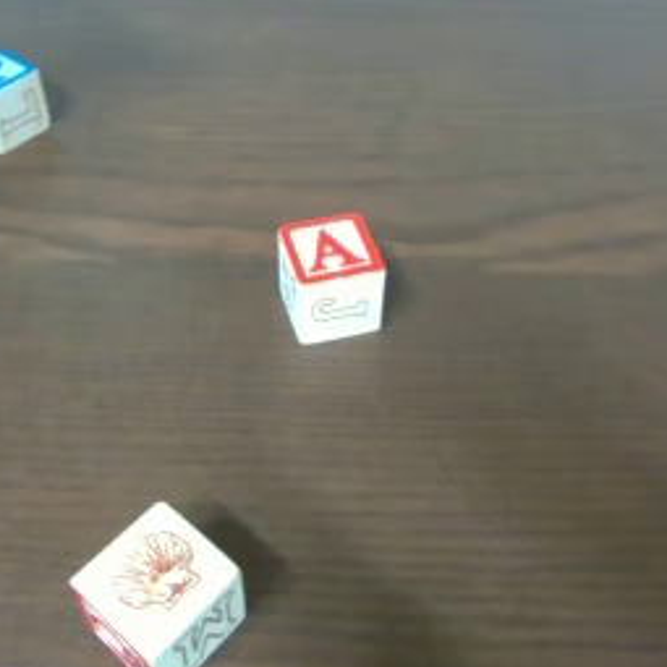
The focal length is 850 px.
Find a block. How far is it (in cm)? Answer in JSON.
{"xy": [163, 602], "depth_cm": 20.1}
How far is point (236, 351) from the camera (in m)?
0.292
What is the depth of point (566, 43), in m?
0.434
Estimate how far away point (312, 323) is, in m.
0.288
